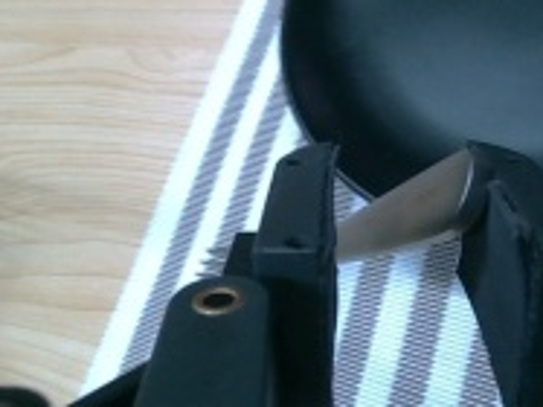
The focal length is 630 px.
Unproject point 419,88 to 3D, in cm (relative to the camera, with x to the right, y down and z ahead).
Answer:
(5.6, -4.4, 23.3)

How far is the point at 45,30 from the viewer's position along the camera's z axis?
389 mm

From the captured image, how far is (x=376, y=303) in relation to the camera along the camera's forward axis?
0.221 m

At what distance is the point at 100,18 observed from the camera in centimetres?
36.7

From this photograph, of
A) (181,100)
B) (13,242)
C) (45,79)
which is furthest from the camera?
(45,79)

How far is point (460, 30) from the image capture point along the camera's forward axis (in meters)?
0.234

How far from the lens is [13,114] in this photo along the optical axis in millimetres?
370

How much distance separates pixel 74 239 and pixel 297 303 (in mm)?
250

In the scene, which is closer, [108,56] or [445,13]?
[445,13]

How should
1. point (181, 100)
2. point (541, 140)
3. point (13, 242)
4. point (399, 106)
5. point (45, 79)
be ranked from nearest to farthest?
point (541, 140) → point (399, 106) → point (181, 100) → point (13, 242) → point (45, 79)

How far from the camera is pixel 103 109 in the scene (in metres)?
0.334

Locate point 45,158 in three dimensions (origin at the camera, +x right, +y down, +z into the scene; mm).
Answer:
(-116, -24, 342)

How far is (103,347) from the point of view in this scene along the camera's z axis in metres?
0.275

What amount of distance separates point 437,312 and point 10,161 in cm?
25.0

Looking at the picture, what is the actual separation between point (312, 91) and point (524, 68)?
7.9 cm

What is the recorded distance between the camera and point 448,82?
228mm

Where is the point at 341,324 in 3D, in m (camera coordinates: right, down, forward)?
(0.025, 0.042, 0.225)

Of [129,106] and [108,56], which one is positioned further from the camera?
[108,56]

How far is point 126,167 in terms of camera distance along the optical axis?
0.310 meters

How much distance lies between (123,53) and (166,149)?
0.251 ft

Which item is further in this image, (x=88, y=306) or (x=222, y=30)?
(x=222, y=30)

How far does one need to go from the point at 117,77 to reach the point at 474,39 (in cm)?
19.2
